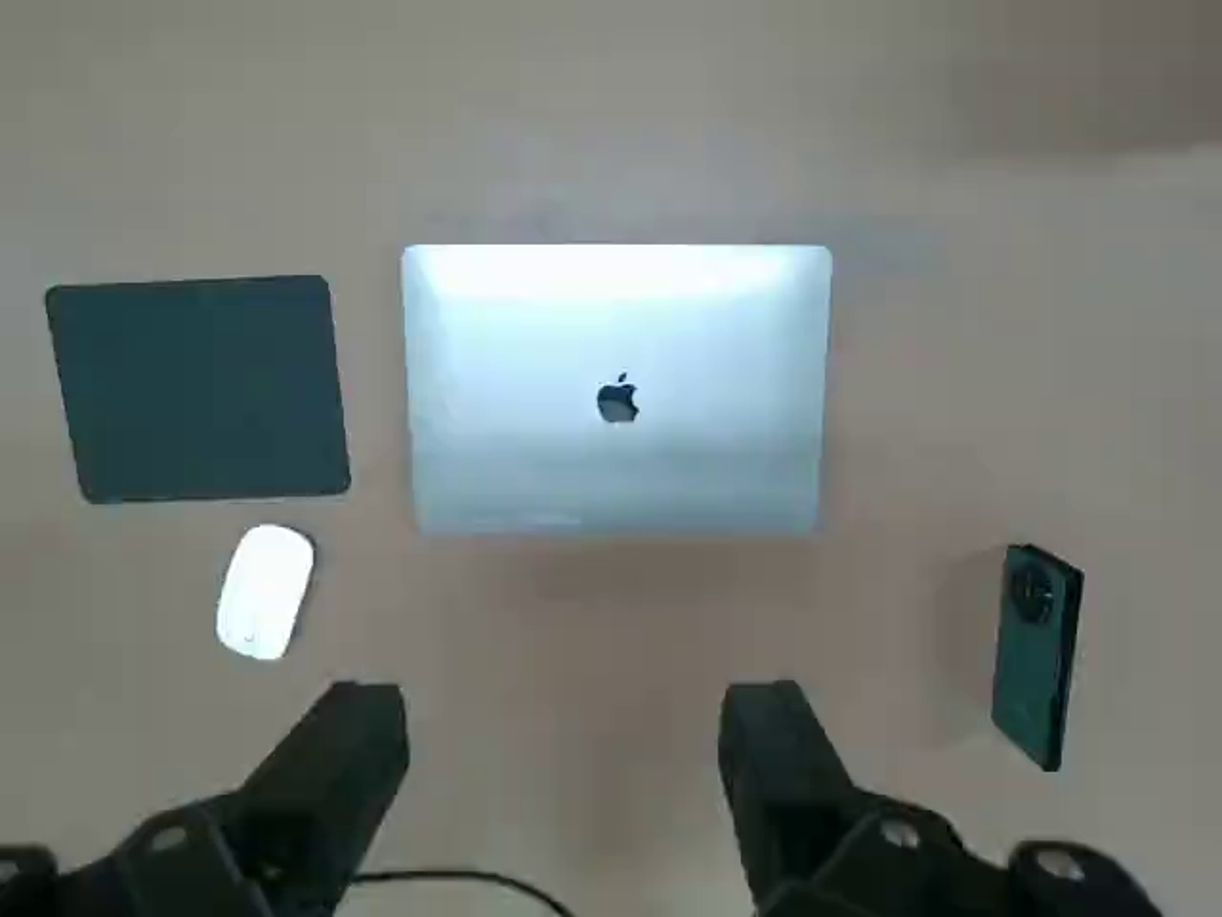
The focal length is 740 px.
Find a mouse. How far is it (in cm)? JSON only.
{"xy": [264, 591], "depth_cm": 56.8}
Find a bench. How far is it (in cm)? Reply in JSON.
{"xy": [573, 115], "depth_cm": 51.2}
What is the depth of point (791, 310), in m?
0.53
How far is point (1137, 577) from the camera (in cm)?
58.5
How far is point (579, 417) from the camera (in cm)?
54.5
